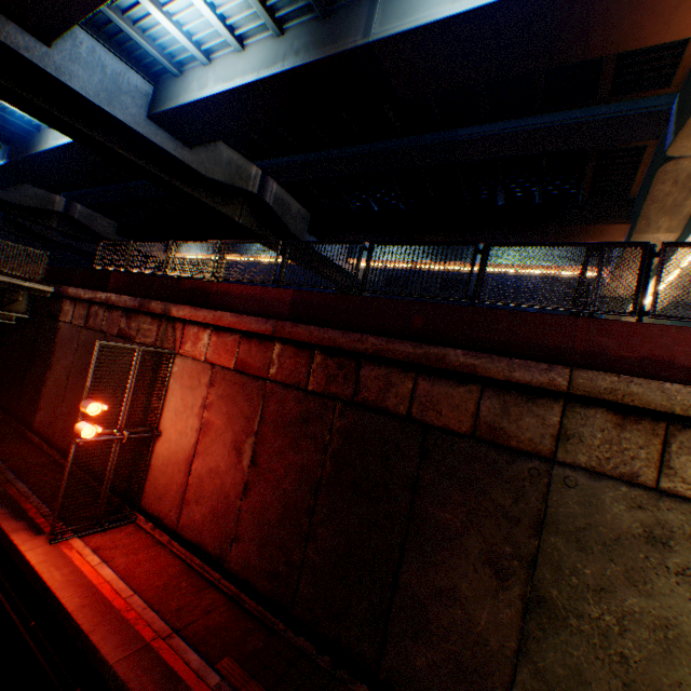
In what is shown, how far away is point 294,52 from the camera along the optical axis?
34.1 feet

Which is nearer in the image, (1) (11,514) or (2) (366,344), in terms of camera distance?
(2) (366,344)

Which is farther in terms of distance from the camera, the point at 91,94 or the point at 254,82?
the point at 91,94

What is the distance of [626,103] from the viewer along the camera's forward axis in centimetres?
1257

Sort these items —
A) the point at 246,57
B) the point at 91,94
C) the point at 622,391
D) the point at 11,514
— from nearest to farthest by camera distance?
1. the point at 622,391
2. the point at 11,514
3. the point at 246,57
4. the point at 91,94

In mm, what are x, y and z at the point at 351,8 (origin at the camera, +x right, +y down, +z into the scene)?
(163, -9254, 9477)

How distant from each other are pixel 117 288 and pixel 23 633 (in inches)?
401

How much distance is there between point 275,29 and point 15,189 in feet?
109

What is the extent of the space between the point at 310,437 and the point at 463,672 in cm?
465

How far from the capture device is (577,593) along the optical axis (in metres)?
4.98

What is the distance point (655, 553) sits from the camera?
15.2 feet

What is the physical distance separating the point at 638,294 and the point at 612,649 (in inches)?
198

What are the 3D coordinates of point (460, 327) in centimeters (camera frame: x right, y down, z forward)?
(216, -33, 649)

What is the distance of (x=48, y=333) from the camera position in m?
15.0

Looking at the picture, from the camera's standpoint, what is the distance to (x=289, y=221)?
73.4 ft

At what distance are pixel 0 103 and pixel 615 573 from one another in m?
31.3

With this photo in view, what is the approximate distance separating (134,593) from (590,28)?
15.6 m

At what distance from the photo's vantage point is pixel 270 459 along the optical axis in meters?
8.07

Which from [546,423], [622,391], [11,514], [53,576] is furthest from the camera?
[11,514]

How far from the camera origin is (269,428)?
26.9ft

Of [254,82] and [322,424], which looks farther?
[254,82]

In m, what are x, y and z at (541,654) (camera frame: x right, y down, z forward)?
(2.88, 4.54, 5.07)

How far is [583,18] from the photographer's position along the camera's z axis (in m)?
7.40
